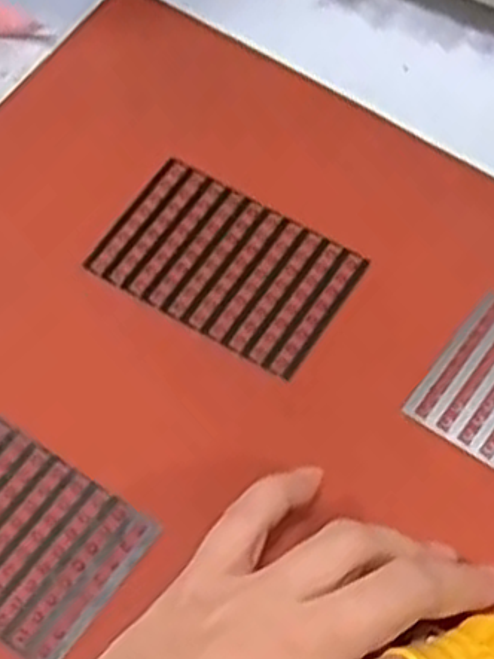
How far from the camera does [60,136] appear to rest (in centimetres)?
40.2

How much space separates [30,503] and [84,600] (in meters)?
0.036

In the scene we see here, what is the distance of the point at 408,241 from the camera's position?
370mm

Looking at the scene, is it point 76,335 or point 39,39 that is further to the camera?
point 39,39

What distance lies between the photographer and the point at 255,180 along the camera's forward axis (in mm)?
387

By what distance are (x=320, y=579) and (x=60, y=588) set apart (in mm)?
85

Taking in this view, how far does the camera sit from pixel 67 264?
36.6 cm

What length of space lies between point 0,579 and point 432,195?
198mm

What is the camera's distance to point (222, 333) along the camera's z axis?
0.354m

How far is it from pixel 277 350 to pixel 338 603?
10.7cm

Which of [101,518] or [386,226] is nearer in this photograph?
[101,518]

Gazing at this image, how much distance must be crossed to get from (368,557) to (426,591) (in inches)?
0.71

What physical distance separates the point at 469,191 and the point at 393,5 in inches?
4.20

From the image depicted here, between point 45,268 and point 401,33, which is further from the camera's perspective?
point 401,33

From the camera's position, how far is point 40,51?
42.6 centimetres

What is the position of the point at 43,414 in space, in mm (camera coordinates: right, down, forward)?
(-70, 29, 354)

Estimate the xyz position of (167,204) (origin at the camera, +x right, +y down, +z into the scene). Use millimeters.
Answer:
(-29, -44, 379)

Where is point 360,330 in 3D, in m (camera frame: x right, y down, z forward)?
(0.039, 0.001, 0.362)

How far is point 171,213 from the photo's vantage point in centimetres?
37.9

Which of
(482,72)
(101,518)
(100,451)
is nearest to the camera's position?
(101,518)

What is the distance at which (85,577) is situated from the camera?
309 millimetres

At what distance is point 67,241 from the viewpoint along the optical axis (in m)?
0.372

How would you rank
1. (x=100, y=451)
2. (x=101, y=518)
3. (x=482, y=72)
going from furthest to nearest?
(x=482, y=72) > (x=100, y=451) > (x=101, y=518)
